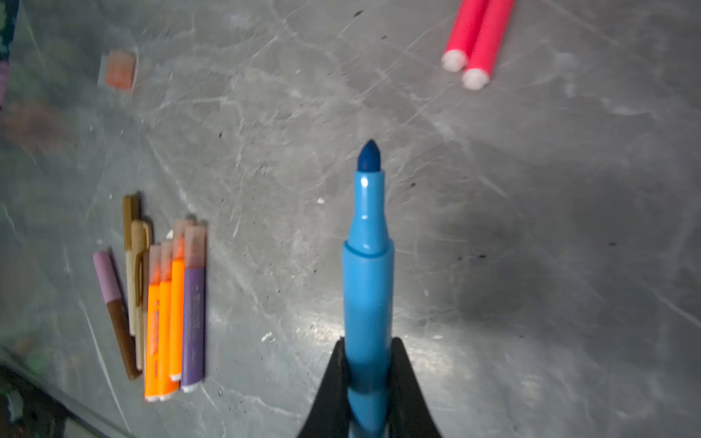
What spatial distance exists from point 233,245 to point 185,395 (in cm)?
14.0

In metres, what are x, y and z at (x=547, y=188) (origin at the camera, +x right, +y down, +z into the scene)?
(0.104, -0.013, 0.142)

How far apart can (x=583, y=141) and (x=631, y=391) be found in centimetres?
12.4

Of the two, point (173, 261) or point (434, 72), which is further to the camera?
point (173, 261)

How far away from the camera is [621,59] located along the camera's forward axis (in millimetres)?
135

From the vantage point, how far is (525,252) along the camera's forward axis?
0.143m

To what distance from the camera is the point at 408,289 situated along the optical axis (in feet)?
0.540

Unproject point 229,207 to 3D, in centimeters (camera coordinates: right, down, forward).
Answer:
(-12.6, -0.4, 22.5)

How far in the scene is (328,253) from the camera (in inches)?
7.35

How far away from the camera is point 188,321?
214mm

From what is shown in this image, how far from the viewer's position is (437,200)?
0.533ft

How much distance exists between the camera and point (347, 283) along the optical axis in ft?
0.212

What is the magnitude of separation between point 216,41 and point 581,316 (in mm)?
364

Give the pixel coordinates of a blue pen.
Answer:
(368, 284)

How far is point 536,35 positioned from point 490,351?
0.596 ft

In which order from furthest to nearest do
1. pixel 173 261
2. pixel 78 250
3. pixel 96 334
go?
pixel 78 250 → pixel 96 334 → pixel 173 261

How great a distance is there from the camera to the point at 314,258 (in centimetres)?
19.0

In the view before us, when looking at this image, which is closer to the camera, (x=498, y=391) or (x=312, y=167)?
(x=498, y=391)
